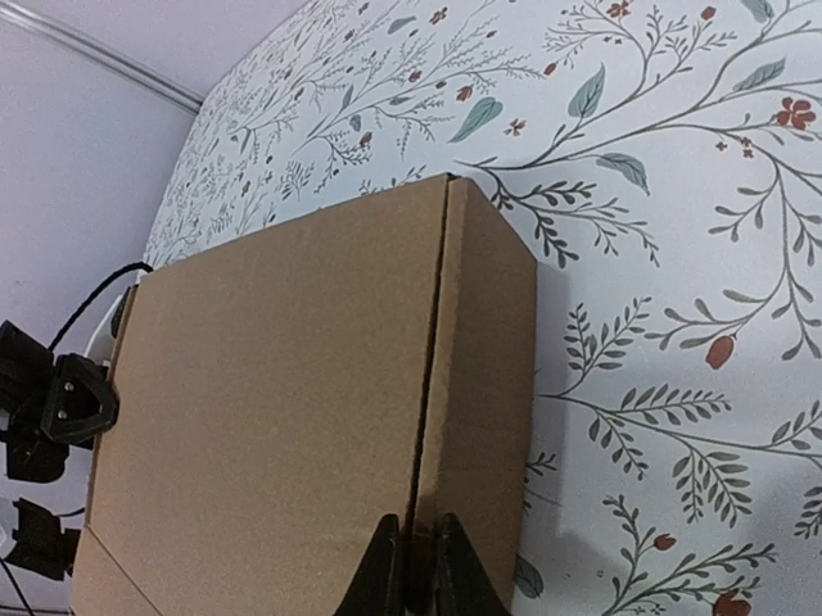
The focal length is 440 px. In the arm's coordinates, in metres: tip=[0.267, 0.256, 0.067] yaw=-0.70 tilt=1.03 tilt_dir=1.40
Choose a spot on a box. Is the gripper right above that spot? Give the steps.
Box: pixel (324, 375)
Where the gripper would land: (422, 530)
Error right in the picture ≈ -0.038 m
Error up in the picture ≈ 0.045 m
Picture right, in the arm's axes = (cos(yaw), sin(yaw)) = (cos(-0.70), sin(-0.70)) = (0.765, -0.644)
Picture up, in the arm's axes = (-sin(yaw), cos(yaw)) = (0.644, 0.765)
Move = error right × picture right + error up × picture up = -0.038 × (0.765, -0.644) + 0.045 × (0.644, 0.765) = (0.000, 0.059) m
Goal = tip + move = (0.267, 0.256) + (0.000, 0.059) = (0.267, 0.315) m
Length of the move = √(0.000² + 0.059²) = 0.059 m
Lined up (within 0.02 m)? 0.059 ≥ 0.02, so no
